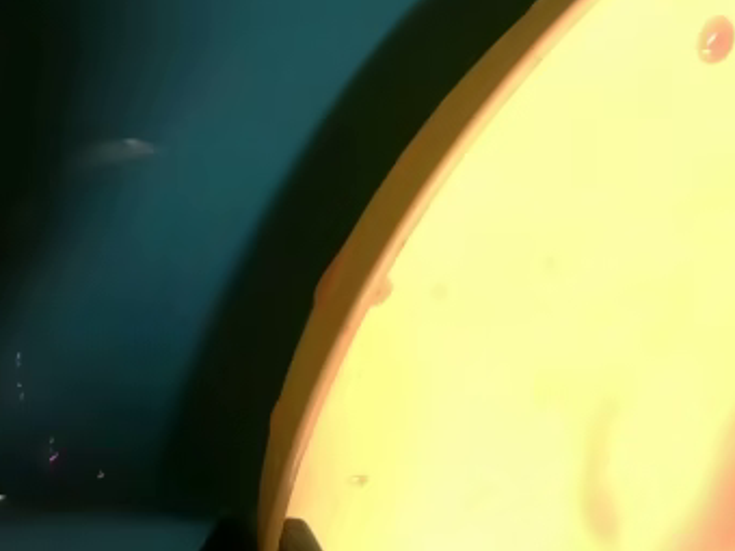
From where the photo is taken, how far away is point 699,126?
11.4cm

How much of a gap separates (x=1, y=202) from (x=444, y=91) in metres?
0.06

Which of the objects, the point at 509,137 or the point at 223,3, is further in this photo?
the point at 509,137

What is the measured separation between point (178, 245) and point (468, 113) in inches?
1.60

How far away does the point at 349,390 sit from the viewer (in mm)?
97

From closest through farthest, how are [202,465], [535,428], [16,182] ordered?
[16,182], [202,465], [535,428]

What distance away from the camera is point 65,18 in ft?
0.23

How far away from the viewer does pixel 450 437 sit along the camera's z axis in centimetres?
11.0

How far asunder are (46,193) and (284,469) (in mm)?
49

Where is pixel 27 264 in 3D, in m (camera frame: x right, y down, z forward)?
(-0.039, -0.001, 0.075)

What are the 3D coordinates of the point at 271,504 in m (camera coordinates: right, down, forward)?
(-0.014, 0.032, 0.096)

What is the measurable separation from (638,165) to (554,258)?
0.02 m

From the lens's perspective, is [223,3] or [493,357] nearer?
[223,3]

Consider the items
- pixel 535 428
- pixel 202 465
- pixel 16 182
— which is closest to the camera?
pixel 16 182

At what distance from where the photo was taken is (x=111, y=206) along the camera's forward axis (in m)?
0.08

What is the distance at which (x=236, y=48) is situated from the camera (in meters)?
0.08

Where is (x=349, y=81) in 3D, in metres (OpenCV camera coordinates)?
(-0.003, -0.023, 0.086)

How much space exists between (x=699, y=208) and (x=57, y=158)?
0.322ft

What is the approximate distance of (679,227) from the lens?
120 mm

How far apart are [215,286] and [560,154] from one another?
0.05 meters

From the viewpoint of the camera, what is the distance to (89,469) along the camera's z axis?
0.09 metres

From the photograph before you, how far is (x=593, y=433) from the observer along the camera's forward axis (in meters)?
0.13
